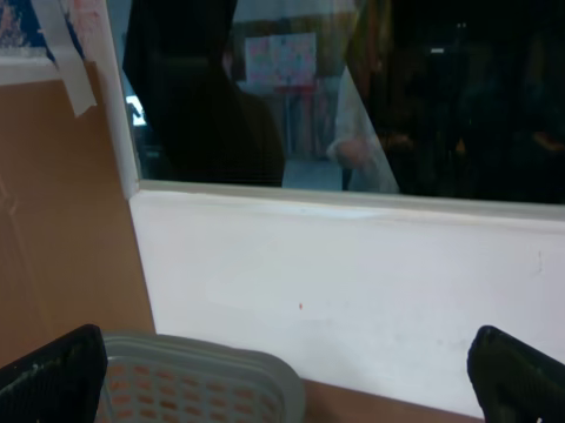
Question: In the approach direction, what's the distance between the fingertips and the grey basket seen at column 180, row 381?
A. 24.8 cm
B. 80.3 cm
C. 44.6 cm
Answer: A

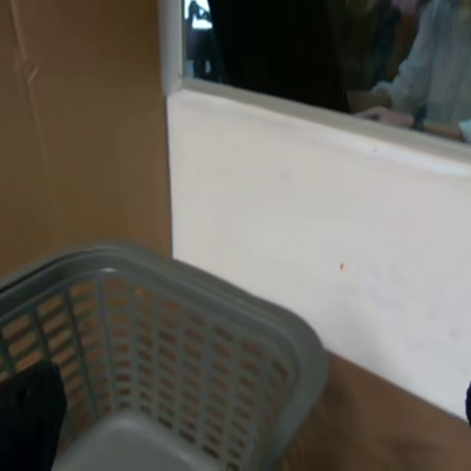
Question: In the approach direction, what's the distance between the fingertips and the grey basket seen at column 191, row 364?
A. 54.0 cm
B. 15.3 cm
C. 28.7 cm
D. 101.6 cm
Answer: C

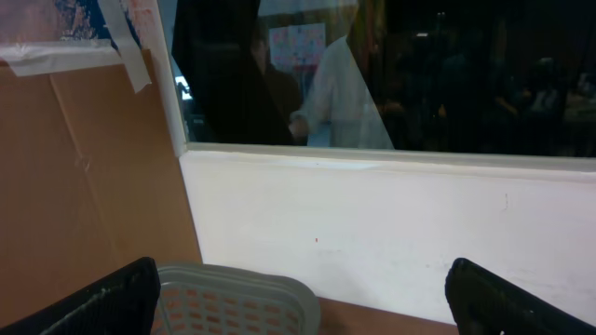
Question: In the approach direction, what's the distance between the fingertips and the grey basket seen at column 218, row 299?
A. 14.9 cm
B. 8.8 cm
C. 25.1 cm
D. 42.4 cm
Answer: C

